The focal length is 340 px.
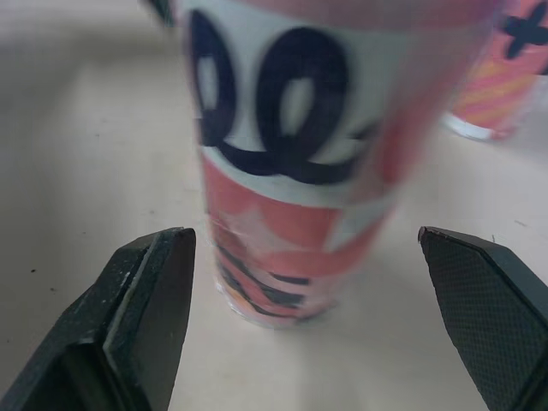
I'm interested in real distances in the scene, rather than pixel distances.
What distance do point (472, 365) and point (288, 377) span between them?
81mm

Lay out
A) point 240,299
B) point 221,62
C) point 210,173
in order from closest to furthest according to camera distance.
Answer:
1. point 221,62
2. point 210,173
3. point 240,299

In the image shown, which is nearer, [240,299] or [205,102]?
[205,102]

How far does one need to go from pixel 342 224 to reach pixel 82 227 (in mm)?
142

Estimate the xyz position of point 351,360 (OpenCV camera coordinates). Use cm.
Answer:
(3.2, 6.6, 14.2)

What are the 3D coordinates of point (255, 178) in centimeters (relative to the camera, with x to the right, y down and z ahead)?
(-0.5, -0.6, 7.6)

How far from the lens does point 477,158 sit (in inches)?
9.04

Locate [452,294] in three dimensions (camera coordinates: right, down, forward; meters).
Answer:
(0.045, 0.023, 0.085)

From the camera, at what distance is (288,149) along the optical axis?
6.9 cm

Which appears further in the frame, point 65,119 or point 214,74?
point 65,119

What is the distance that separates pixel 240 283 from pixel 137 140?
13.5 centimetres

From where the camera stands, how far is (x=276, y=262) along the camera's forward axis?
3.96 inches

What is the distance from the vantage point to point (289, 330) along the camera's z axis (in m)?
0.148

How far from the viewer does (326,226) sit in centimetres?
8.7

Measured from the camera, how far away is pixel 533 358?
0.060m

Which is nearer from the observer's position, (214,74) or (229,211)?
(214,74)

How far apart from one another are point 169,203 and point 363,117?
142 millimetres

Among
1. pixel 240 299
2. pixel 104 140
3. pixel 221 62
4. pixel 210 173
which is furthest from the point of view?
pixel 104 140

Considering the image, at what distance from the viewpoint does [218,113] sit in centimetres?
7.0

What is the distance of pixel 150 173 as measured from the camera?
0.195m

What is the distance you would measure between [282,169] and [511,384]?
0.061m

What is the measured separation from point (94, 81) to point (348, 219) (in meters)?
0.233

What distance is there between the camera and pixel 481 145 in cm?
23.8
